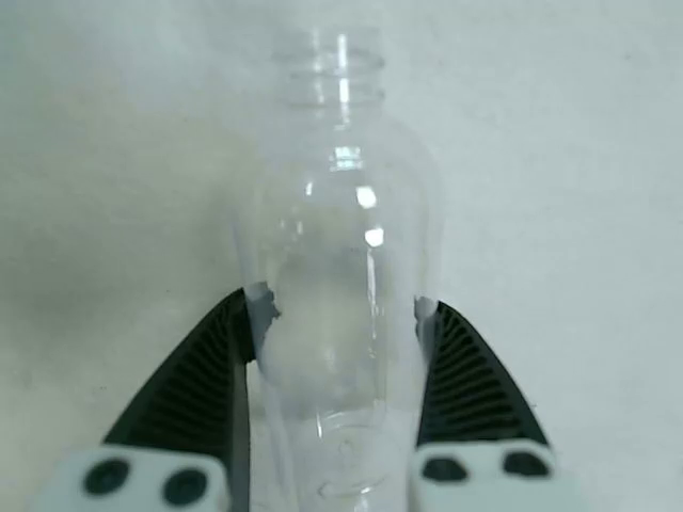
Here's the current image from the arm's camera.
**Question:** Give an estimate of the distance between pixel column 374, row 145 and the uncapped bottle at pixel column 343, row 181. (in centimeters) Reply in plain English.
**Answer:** Straight-line distance, pixel column 374, row 145 to the uncapped bottle at pixel column 343, row 181: 1.3 cm.

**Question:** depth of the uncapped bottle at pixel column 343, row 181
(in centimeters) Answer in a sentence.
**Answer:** The distance between the lens and the uncapped bottle at pixel column 343, row 181 is 13.2 cm.

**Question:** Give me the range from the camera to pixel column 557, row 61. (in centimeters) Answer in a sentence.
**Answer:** The image puts pixel column 557, row 61 at a depth of 12.9 cm.

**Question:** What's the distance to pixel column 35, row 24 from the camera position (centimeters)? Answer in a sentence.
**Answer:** Looking through the camera, pixel column 35, row 24 is about 10.6 cm away.

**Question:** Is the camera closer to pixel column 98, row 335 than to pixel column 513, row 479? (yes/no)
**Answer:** No

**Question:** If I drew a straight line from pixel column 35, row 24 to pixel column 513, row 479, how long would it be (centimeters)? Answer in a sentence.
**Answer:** A straight line from pixel column 35, row 24 to pixel column 513, row 479 would be 13.2 cm long.

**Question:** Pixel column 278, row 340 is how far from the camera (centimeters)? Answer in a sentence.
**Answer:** Measured from the camera, pixel column 278, row 340 is 14.4 cm away.

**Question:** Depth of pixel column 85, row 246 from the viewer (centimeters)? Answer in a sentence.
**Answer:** Relative to the camera, pixel column 85, row 246 sits at a depth of 12.3 cm.

